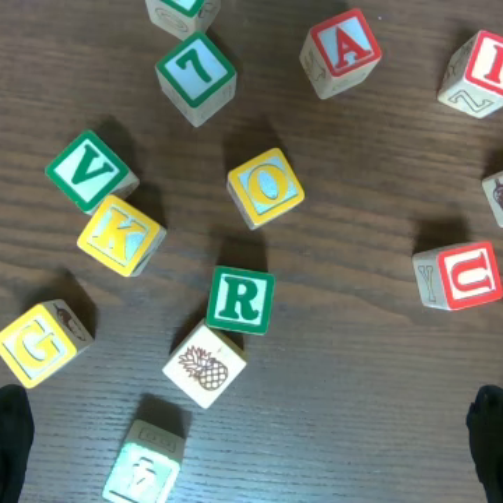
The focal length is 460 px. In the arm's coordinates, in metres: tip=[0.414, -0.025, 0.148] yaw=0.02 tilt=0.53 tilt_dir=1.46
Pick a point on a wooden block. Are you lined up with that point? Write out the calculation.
Wooden block: pixel (45, 337)
Where the gripper would land: (223, 339)
Error right in the image ≈ -0.085 m
Error up in the image ≈ 0.001 m
Image right, in the arm's axes = (cos(yaw), sin(yaw)) = (cos(0.02), sin(0.02)) = (1.000, 0.020)
Image up, in the arm's axes = (-sin(yaw), cos(yaw)) = (-0.020, 1.000)
Move = error right · image right + error up · image up = -0.085 · (1.000, 0.020) + 0.001 · (-0.020, 1.000) = (-0.085, -0.001) m
Goal = tip + move = (0.414, -0.025) + (-0.085, -0.001) = (0.329, -0.026) m
Distance to move = √((-0.085)² + (-0.001)²) = 0.085 m
Lined up (within 0.02 m)? 0.085 ≥ 0.02, so no
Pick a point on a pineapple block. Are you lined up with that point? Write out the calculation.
Pineapple block: pixel (207, 361)
Where the gripper would land: (223, 339)
Error right in the image ≈ -0.008 m
Error up in the image ≈ -0.010 m
Image right, in the arm's axes = (cos(yaw), sin(yaw)) = (cos(0.02), sin(0.02)) = (1.000, 0.020)
Image up, in the arm's axes = (-sin(yaw), cos(yaw)) = (-0.020, 1.000)
Move = error right · image right + error up · image up = -0.008 · (1.000, 0.020) + (-0.010) · (-0.020, 1.000) = (-0.008, -0.010) m
Goal = tip + move = (0.414, -0.025) + (-0.008, -0.010) = (0.406, -0.035) m
Distance to move = √((-0.008)² + (-0.010)²) = 0.013 m
Lined up (within 0.02 m)? 0.013 < 0.02, so yes
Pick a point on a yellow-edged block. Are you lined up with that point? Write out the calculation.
Yellow-edged block: pixel (266, 190)
Where the gripper would land: (223, 339)
Error right in the image ≈ 0.019 m
Error up in the image ≈ 0.073 m
Image right, in the arm's axes = (cos(yaw), sin(yaw)) = (cos(0.02), sin(0.02)) = (1.000, 0.020)
Image up, in the arm's axes = (-sin(yaw), cos(yaw)) = (-0.020, 1.000)
Move = error right · image right + error up · image up = 0.019 · (1.000, 0.020) + 0.073 · (-0.020, 1.000) = (0.018, 0.073) m
Goal = tip + move = (0.414, -0.025) + (0.018, 0.073) = (0.432, 0.048) m
Distance to move = √(0.018² + 0.073²) = 0.075 m
Lined up (within 0.02 m)? 0.075 ≥ 0.02, so no
